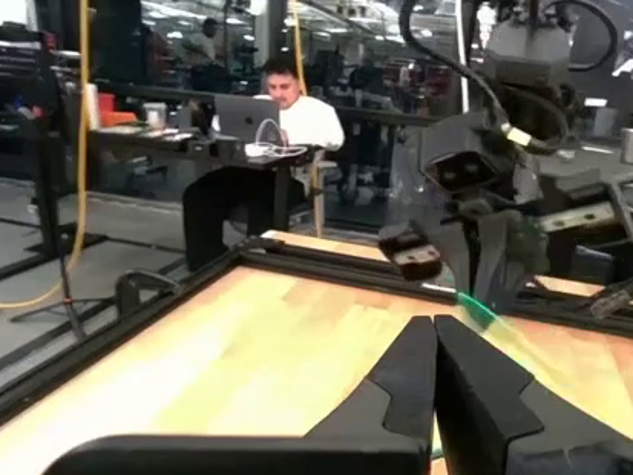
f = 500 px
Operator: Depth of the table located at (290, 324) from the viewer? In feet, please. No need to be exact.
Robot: The table located at (290, 324) sits about 2 ft away.
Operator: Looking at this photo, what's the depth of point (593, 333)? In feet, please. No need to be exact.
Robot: Somewhere near 2 ft.
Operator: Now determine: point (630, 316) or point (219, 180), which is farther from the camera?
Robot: Point (219, 180) is further away.
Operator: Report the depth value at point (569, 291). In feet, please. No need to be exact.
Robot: Close to 2 ft.
